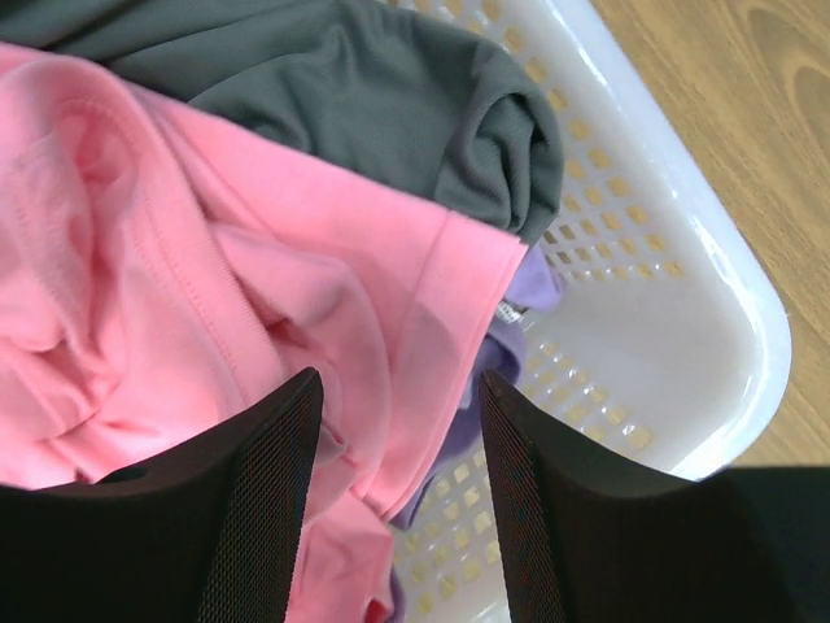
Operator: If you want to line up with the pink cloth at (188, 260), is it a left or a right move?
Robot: left
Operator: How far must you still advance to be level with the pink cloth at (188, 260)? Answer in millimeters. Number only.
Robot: 31
